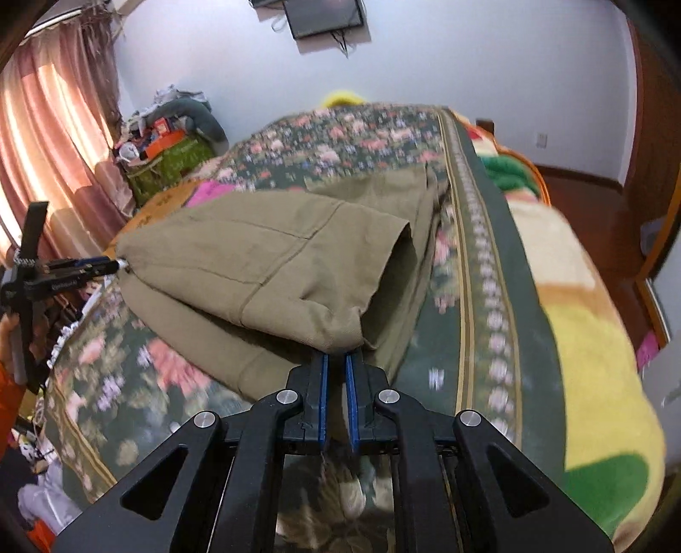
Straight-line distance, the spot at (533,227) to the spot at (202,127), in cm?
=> ~192.3 cm
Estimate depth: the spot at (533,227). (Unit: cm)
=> Roughly 19.7 cm from the viewpoint.
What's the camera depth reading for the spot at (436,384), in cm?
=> Estimated at 13.3 cm.
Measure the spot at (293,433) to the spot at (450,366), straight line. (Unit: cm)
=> Close to 10.7 cm.
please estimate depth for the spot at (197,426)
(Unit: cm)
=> That's 6.1 cm.
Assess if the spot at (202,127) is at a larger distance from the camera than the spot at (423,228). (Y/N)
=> Y
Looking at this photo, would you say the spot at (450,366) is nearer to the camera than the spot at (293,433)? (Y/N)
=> N
